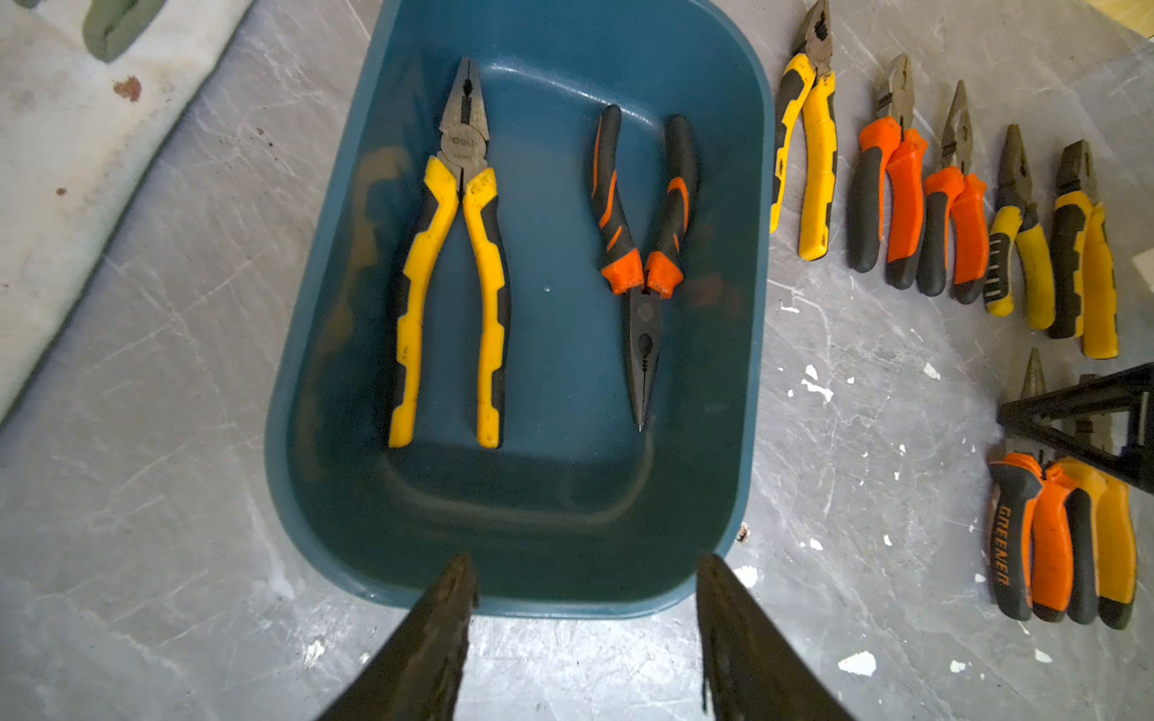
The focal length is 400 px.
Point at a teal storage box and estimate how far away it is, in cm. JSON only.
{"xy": [583, 514], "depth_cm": 19.6}
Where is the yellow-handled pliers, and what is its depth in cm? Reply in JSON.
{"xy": [807, 79], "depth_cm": 26.2}
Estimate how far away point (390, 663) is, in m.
0.065
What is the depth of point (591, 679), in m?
0.192
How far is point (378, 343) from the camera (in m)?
0.175
